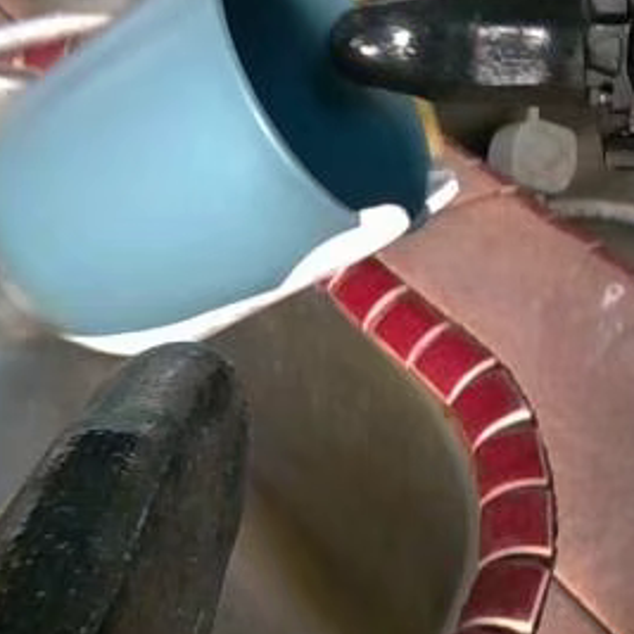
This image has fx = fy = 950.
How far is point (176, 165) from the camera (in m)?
0.21
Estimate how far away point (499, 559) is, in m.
0.22
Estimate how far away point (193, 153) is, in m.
0.21
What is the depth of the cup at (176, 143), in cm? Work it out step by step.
Real size ~ 7.7 cm
Edges: (107, 27), (271, 302)
Size in pixels = sqrt((271 - 107)**2 + (302 - 27)**2) = 320 px
Distance from the camera = focal length * real size / size in pixels = 950 * 7.7 / 320 = 22.9 cm
